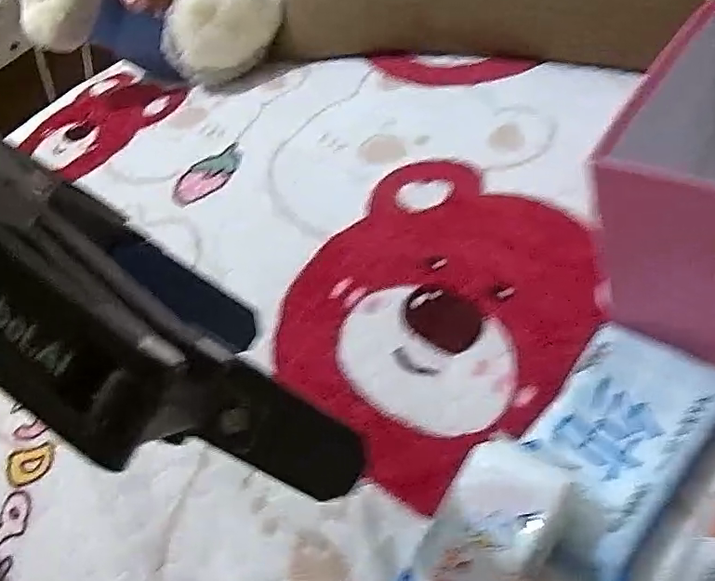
> What's farther from the viewpoint: the surface at x=641, y=577 or the surface at x=530, y=12?
The surface at x=530, y=12
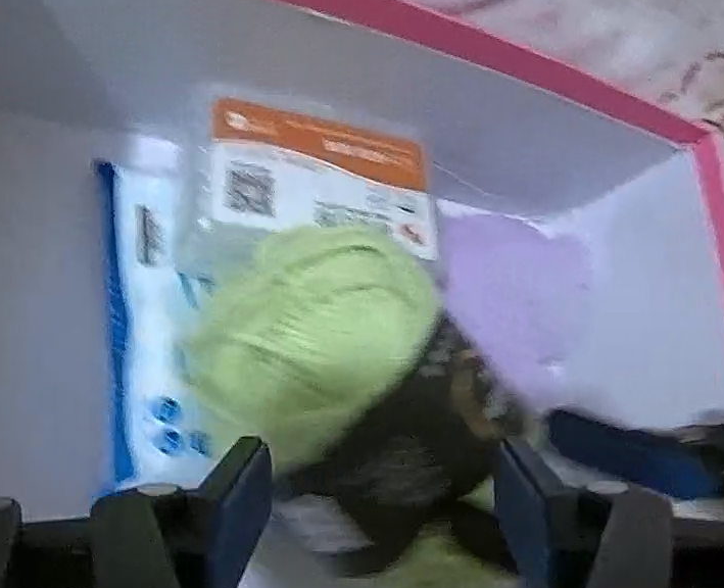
> What's farther from the viewpoint: the surface at x=159, y=363 or the surface at x=641, y=317?
The surface at x=641, y=317
